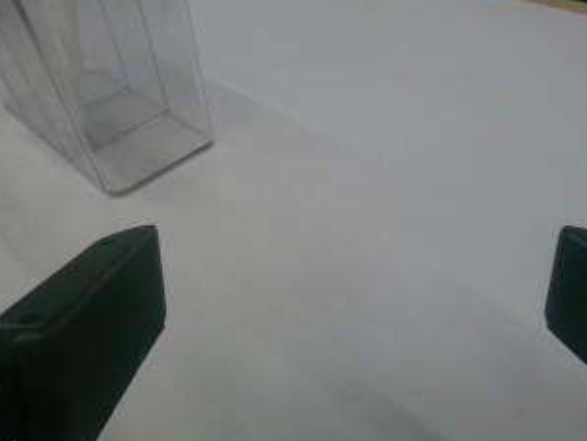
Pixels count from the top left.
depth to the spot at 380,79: 26.9 centimeters
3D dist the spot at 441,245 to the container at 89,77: 14.9 centimeters
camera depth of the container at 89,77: 15.8 centimeters
